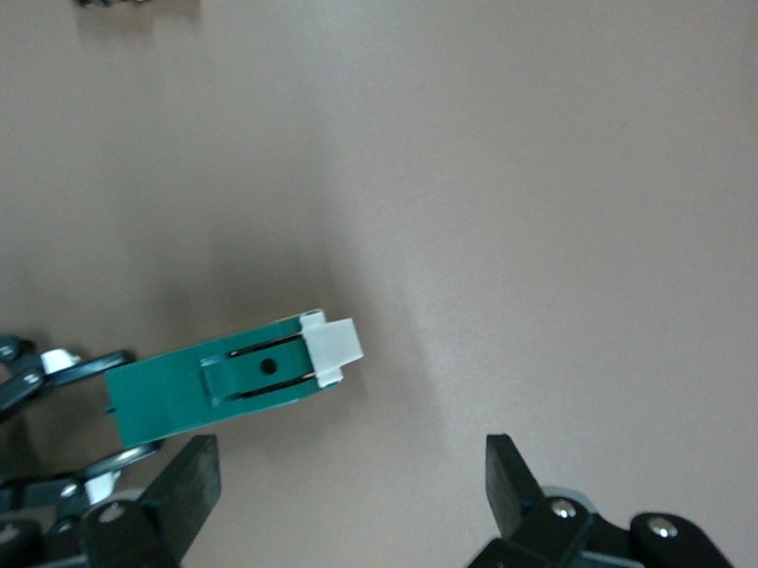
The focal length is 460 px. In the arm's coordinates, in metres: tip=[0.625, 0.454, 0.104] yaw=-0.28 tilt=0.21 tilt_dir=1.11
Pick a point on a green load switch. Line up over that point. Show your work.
Green load switch: at (272, 366)
Spot straight below the gripper: (356, 402)
Offset right in the picture ≈ -0.043 m
Offset up in the picture ≈ 0.025 m
Picture right, in the arm's axes = (cos(yaw), sin(yaw)) = (cos(-0.28), sin(-0.28)) = (0.961, -0.276)
Picture up, in the arm's axes = (-sin(yaw), cos(yaw)) = (0.276, 0.961)
Move = offset right · picture right + offset up · picture up = -0.043 · (0.961, -0.276) + 0.025 · (0.276, 0.961) = (-0.034, 0.036) m
Goal = tip + move = (0.625, 0.454) + (-0.034, 0.036) = (0.591, 0.490) m
Length of the move = √((-0.034)² + 0.036²) = 0.050 m
Lined up already (within 0.02 m)? 0.050 ≥ 0.02, so no
